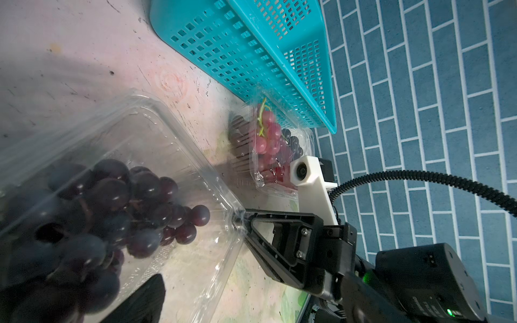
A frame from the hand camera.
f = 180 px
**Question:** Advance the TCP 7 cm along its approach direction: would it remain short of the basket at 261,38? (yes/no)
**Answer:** yes

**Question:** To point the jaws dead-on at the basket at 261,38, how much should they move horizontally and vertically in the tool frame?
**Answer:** right by 0.7 cm and up by 11.3 cm

